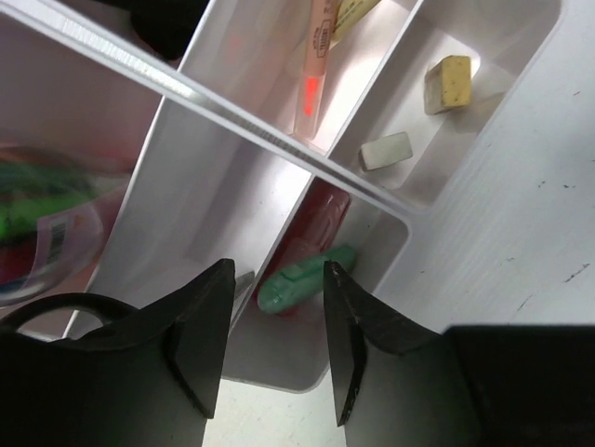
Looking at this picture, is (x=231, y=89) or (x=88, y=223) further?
(x=231, y=89)

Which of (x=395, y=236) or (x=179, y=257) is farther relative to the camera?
(x=179, y=257)

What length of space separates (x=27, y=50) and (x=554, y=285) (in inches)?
10.75

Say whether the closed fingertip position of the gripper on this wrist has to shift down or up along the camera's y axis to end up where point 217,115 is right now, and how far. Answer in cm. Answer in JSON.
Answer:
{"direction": "up", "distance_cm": 5.1}

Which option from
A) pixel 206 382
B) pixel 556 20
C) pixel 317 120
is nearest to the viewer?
pixel 206 382

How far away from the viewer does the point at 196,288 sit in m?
0.110

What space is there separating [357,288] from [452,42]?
6.32 inches

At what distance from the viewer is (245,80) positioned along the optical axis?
6.19 inches

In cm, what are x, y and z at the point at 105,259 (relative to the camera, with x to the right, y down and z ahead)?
(-6.2, 1.1, 12.2)

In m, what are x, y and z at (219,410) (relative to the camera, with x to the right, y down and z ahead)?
(-0.050, 0.130, 0.258)

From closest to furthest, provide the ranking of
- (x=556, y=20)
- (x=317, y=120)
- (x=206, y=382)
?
(x=206, y=382)
(x=556, y=20)
(x=317, y=120)

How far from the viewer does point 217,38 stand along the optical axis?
4.40 inches

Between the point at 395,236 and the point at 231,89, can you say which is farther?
the point at 395,236

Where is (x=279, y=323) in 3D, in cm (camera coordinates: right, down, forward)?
(-0.7, 5.7, 21.5)

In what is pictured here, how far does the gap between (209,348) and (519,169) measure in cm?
19.5

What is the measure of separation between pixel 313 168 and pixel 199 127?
48 mm

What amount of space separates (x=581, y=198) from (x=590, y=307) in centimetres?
6.7

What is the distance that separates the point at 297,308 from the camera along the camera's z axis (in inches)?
9.01

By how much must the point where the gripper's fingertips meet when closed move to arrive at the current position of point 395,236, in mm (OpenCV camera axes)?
(54, -13, 18)

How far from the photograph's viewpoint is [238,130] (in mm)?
117

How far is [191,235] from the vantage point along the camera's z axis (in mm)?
221

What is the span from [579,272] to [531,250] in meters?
0.031

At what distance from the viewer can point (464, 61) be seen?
6.56 inches

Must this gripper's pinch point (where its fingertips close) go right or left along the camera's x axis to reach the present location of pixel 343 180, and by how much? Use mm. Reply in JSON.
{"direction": "right", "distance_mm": 25}

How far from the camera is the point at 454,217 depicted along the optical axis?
8.49 inches

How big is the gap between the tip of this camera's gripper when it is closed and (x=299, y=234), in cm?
7.3

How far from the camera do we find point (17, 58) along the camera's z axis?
0.104m
